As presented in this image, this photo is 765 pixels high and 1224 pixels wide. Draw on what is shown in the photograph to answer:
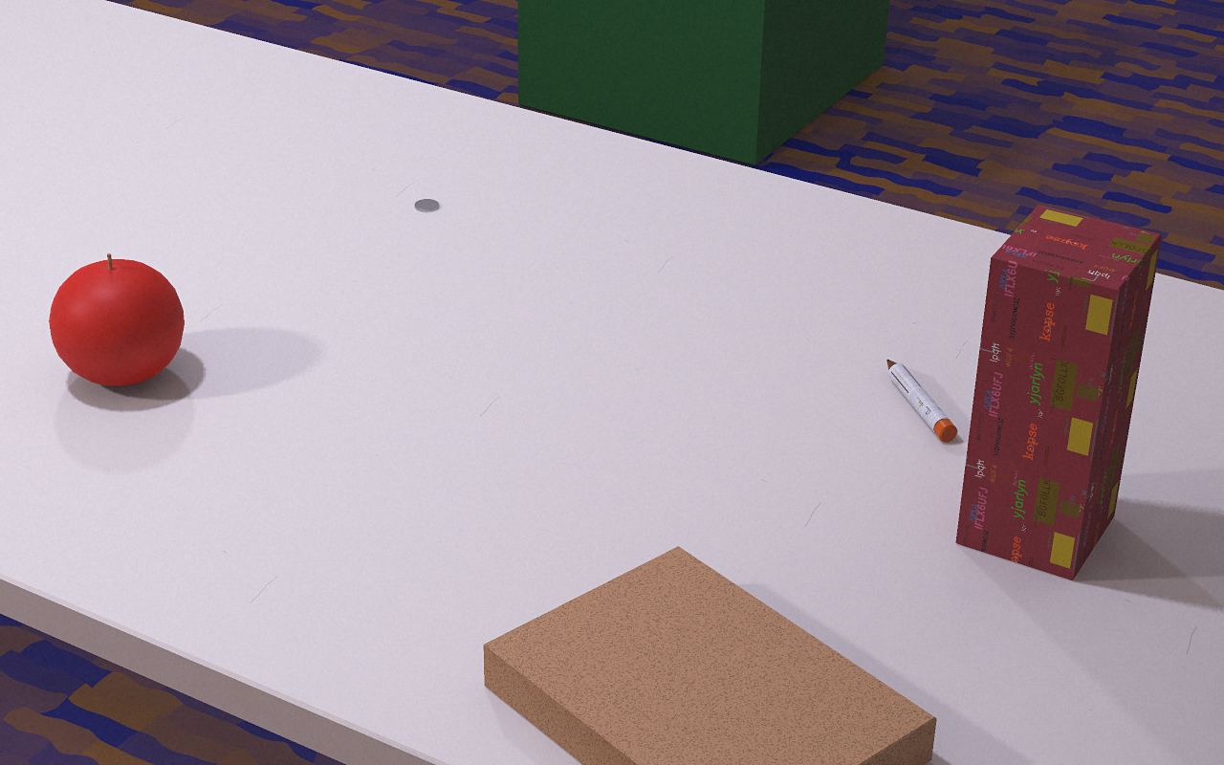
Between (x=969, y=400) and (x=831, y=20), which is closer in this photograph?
(x=969, y=400)

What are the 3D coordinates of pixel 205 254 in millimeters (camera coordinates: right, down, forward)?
(-290, -91, 1495)

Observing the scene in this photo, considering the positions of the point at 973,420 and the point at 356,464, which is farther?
the point at 356,464

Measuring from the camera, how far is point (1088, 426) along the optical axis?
112.7 cm

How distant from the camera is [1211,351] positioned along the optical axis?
4.595ft

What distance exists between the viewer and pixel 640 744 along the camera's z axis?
1.010m

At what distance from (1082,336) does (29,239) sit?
30.93 inches

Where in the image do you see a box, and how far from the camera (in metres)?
[696,680], 1.053 metres

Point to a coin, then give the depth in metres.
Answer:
[426,205], 1.564 metres

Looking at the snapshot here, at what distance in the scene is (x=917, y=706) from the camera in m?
1.038

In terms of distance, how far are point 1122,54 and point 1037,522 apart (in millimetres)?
2581

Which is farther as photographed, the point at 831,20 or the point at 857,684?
the point at 831,20

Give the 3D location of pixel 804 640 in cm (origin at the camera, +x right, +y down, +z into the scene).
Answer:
(9.9, 13.3, 108.2)

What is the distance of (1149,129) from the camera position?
3325 mm

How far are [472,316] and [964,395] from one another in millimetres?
334

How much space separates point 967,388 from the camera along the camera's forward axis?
135.4cm

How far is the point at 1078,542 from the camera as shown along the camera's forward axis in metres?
1.163

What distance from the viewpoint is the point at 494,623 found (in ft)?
3.726

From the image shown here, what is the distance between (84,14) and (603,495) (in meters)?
0.890
